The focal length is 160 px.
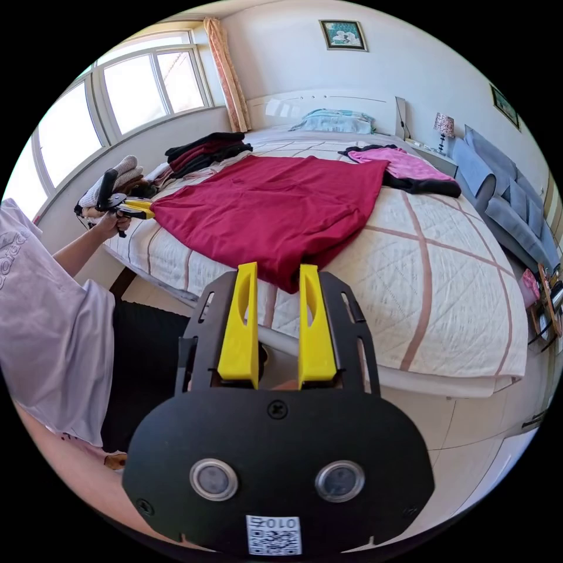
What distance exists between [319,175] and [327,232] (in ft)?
0.821

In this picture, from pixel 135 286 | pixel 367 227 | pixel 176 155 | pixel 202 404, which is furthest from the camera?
pixel 135 286

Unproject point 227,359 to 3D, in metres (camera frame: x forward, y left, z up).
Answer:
(0.064, 0.023, -0.031)

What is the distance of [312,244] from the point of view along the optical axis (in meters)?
0.183

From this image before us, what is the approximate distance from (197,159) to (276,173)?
0.401 m

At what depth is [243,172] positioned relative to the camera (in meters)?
0.452

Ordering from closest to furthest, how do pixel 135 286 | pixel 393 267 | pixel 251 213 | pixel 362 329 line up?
pixel 362 329
pixel 393 267
pixel 251 213
pixel 135 286

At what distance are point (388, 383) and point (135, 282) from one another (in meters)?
1.854

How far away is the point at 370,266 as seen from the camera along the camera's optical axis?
180mm

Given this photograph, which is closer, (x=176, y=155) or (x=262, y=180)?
(x=262, y=180)

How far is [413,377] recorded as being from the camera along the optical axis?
0.593 feet

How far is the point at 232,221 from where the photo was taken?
25.7 cm

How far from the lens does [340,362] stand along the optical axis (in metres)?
0.063

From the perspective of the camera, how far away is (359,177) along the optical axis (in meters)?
0.317

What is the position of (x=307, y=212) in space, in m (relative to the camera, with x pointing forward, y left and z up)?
(0.243, -0.042, 0.117)

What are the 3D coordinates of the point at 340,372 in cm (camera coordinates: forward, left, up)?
(6.0, -2.5, -3.6)

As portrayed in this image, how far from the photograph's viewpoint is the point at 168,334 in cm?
25.5

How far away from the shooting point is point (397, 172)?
280 millimetres

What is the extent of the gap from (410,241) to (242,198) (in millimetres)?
311

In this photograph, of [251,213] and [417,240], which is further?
[251,213]

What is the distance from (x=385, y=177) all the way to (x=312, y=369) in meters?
0.458

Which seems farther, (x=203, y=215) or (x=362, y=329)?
(x=203, y=215)

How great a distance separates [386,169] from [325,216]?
292 millimetres
